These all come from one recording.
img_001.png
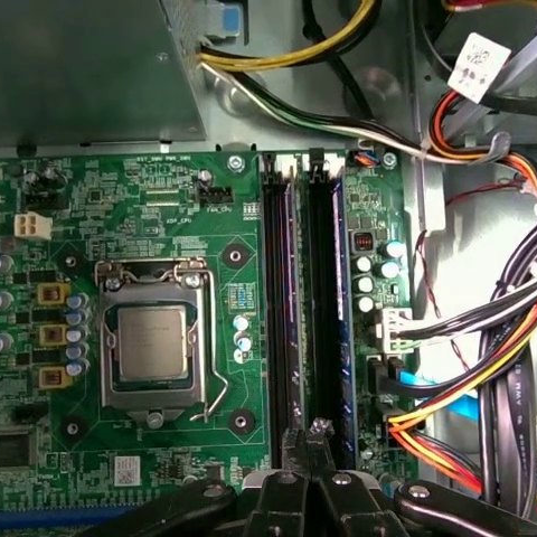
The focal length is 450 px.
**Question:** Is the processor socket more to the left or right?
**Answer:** Left.

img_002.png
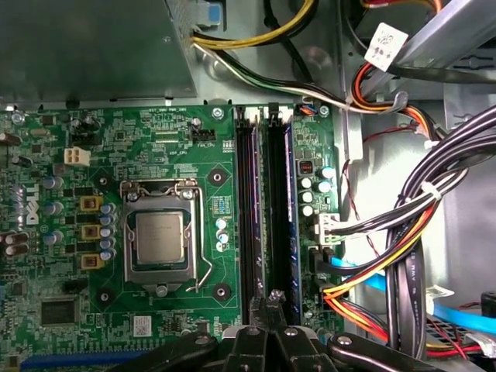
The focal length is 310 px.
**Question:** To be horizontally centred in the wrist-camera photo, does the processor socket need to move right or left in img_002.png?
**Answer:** Right.

